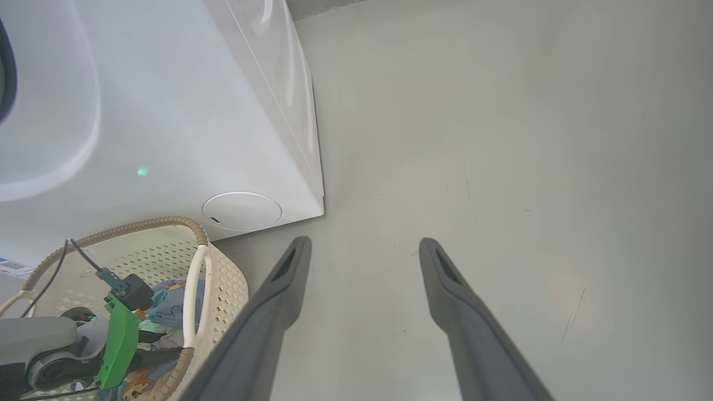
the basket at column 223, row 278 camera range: 13.2 in.
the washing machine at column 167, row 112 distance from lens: 9.8 in.
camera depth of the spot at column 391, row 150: 20.0 in.
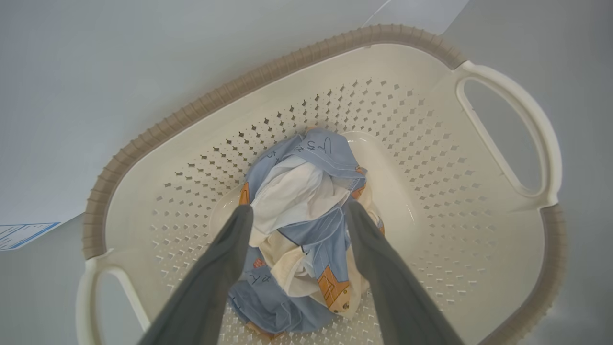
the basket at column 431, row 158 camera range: 7.8 in.
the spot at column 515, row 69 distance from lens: 12.1 in.
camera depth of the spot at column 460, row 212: 7.7 in.
